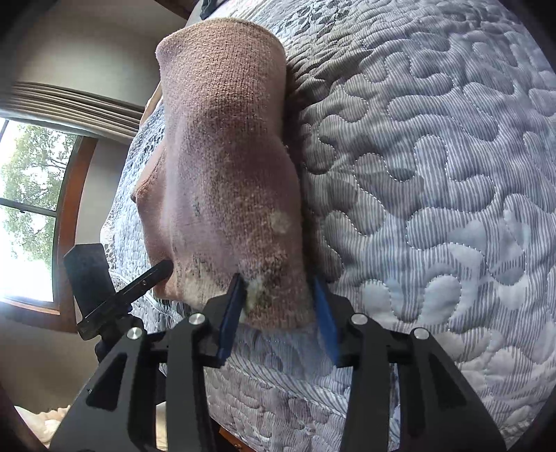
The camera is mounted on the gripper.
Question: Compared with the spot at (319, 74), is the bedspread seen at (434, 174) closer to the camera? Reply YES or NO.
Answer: YES

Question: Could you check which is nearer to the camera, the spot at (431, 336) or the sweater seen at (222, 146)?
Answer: the spot at (431, 336)

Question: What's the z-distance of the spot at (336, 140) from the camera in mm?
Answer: 111 mm

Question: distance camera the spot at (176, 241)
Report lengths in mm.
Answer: 158 mm

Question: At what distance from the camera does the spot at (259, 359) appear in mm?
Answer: 134 mm

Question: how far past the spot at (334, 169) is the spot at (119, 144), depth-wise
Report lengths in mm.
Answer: 1050 mm

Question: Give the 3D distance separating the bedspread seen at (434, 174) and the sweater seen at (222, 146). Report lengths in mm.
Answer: 103 mm

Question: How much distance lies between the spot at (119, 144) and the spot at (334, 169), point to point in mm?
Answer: 1712 mm

